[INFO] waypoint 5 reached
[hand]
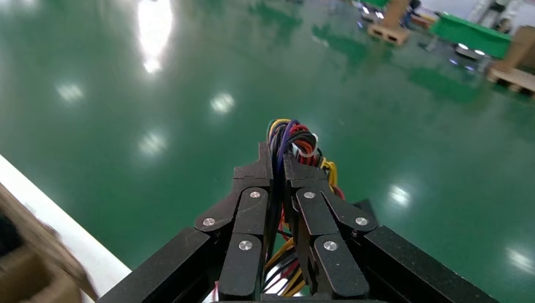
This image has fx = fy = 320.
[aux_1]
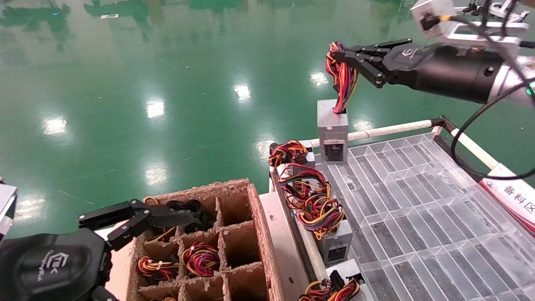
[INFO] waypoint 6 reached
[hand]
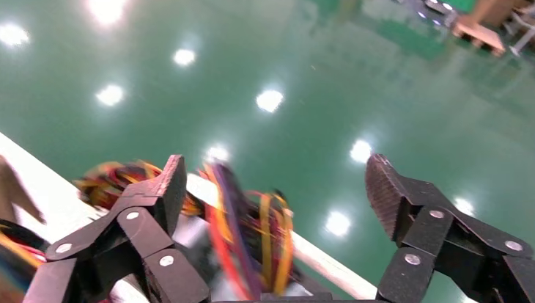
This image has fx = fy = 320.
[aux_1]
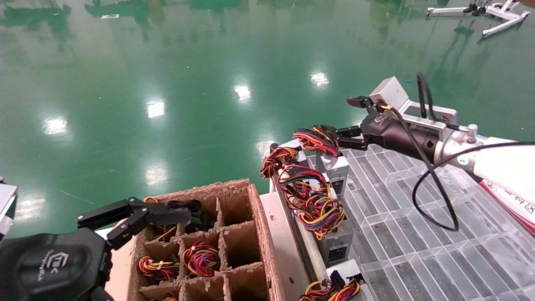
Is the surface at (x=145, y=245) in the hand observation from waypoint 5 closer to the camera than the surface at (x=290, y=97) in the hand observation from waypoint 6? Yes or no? yes
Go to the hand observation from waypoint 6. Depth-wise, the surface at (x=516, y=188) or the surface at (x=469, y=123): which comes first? the surface at (x=516, y=188)
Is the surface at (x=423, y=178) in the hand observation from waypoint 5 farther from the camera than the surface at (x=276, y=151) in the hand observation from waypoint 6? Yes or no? yes
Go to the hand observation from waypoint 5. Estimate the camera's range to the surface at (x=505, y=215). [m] around 2.30 meters
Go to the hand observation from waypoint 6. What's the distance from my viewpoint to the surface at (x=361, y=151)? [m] around 2.15 meters
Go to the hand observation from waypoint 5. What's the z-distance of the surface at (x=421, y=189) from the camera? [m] around 2.31 meters
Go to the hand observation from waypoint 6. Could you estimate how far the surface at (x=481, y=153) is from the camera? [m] around 2.55 meters
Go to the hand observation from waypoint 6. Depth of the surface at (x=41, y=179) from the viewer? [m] around 0.54 meters
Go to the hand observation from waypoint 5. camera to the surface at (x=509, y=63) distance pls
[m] around 4.87 meters
